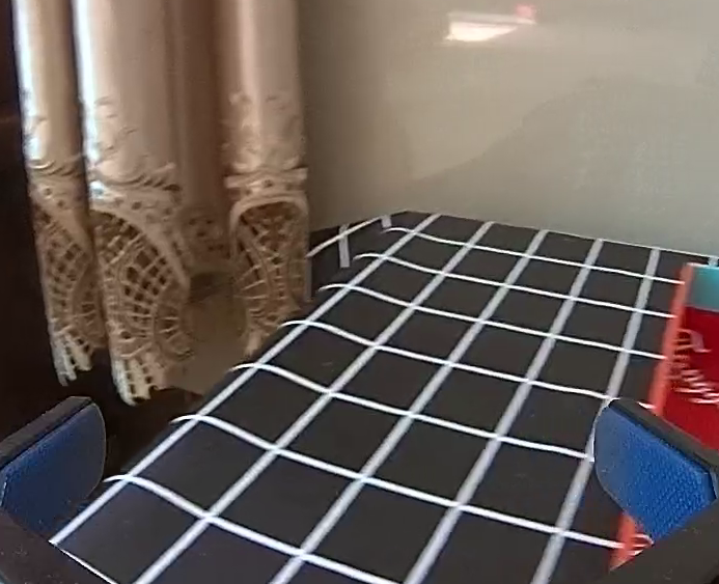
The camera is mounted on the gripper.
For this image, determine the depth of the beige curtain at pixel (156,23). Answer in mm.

491

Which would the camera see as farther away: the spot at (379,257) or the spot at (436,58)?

spot at (436,58)

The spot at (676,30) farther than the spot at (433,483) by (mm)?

184

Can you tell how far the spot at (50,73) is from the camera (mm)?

489

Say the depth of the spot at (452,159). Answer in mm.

582

